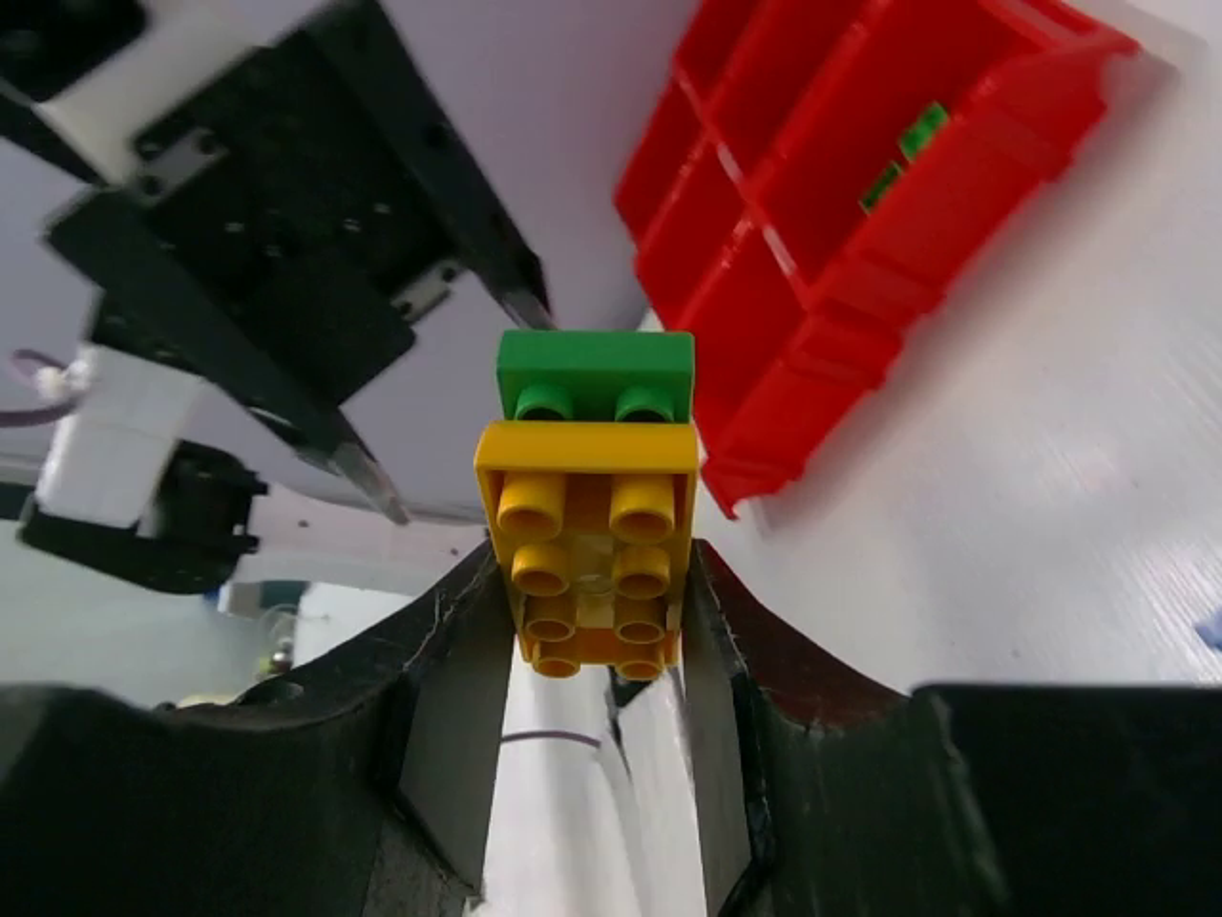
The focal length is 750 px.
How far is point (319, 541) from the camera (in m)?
0.57
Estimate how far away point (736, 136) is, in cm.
54.5
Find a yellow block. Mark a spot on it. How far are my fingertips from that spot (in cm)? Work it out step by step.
Where the fingertips would meet: pixel (599, 547), depth ~ 14.9 cm
Yellow block: pixel (587, 545), depth ~ 12.2 cm
Forward = object depth - fingertip depth = 12.2 - 14.9 = -2.7 cm
Right of the fingertips ~ -0.1 cm
Down from the fingertips ~ -0.4 cm
Straight-line distance = sqrt(forward**2 + right**2 + down**2) = sqrt((-2.7)**2 + (-0.1)**2 + (-0.4)**2) = 2.7 cm
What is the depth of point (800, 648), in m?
0.09
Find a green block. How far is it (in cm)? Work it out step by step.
Position in the image: (596, 375)
Edges: (497, 374), (693, 378)
Apparent size = sqrt((693 - 497)**2 + (378 - 374)**2) = 196 px
Physical size ~ 3.1 cm
Distance from the camera = focal length * physical size / apparent size = 750 * 3.1 / 196 = 11.9 cm
